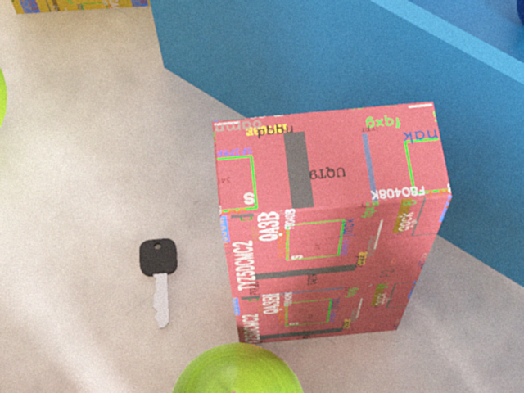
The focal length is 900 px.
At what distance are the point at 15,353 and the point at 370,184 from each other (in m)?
0.25

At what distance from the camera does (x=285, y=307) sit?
0.43 metres

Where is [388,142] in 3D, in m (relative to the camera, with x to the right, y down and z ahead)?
(0.048, -0.021, 0.342)

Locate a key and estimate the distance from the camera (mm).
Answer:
[160,270], 505 mm

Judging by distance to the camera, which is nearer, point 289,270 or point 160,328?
point 289,270

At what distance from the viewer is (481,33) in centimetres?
56.7

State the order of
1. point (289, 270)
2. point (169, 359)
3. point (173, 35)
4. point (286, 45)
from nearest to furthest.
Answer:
1. point (289, 270)
2. point (286, 45)
3. point (169, 359)
4. point (173, 35)

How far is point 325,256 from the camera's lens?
1.237 ft

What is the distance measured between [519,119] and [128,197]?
0.789ft

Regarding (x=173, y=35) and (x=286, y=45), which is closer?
(x=286, y=45)

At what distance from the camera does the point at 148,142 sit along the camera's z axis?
0.54 meters

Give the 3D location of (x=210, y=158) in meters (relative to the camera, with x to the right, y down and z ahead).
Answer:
(-0.031, -0.023, 0.538)

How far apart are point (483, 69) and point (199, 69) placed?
212mm

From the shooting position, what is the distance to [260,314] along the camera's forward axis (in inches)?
17.42

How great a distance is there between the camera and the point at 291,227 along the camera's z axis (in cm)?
34.4

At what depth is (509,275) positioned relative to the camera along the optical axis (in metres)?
0.50

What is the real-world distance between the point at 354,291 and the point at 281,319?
0.05 meters

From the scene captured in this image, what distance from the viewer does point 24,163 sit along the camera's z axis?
1.767ft
